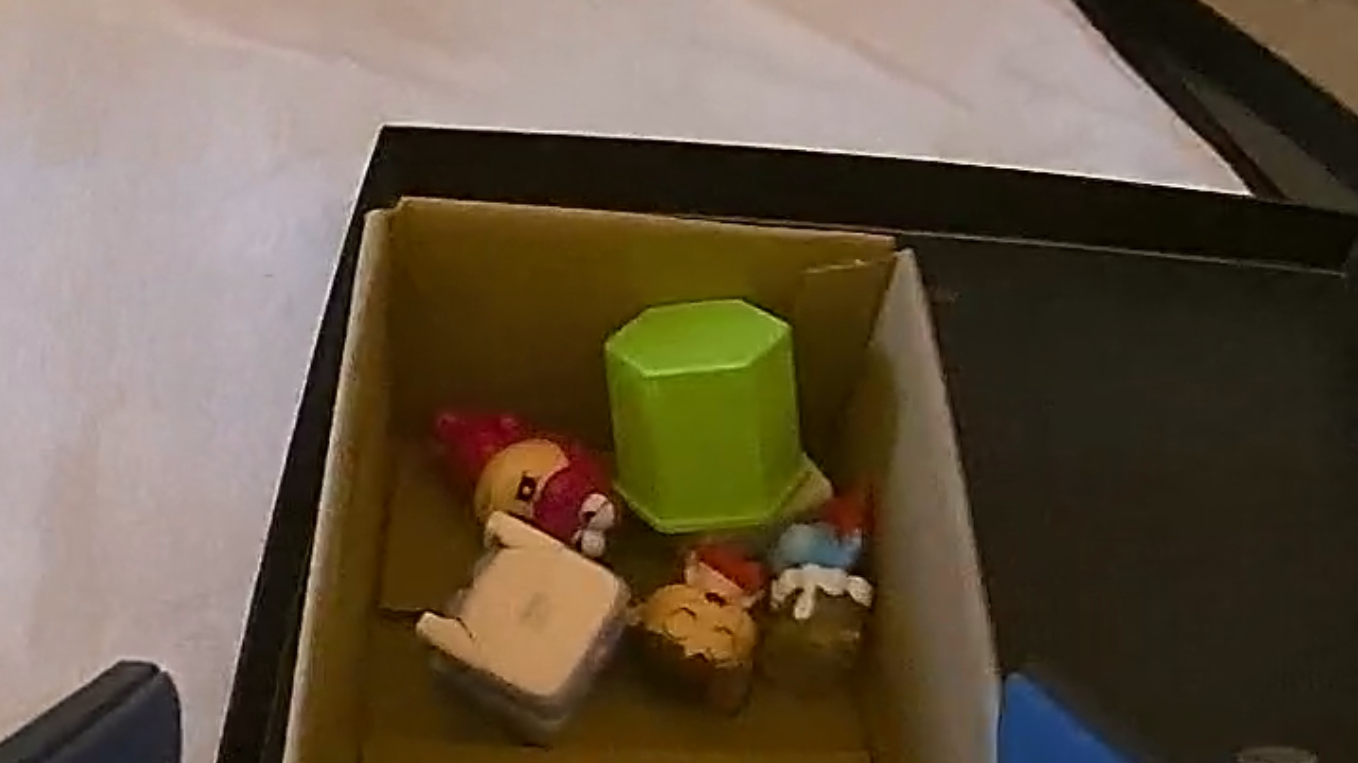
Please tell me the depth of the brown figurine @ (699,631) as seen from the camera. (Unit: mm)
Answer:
The camera is 369 mm from the brown figurine @ (699,631).
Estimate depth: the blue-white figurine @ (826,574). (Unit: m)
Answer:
The depth is 0.377 m.
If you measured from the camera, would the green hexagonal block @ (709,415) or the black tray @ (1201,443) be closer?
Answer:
The green hexagonal block is the nearer one.
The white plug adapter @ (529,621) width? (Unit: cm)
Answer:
About 4.0 cm, judging by the image.
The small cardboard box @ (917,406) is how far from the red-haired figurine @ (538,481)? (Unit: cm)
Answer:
I'd say 10.6 cm.
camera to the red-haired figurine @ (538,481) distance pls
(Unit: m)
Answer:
It's 0.389 m away.
